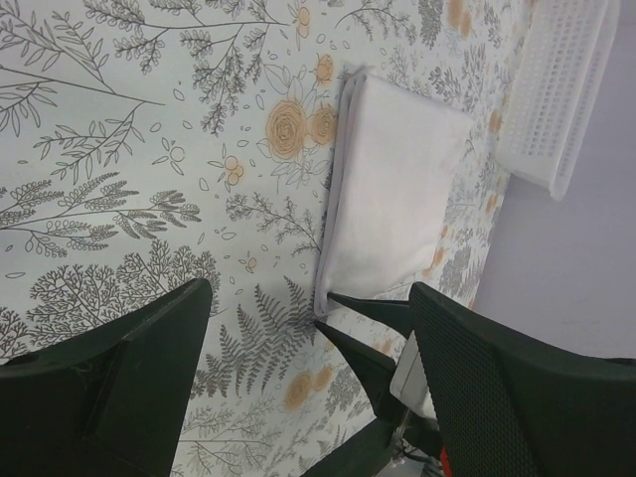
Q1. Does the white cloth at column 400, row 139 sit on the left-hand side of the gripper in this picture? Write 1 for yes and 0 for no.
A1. 0

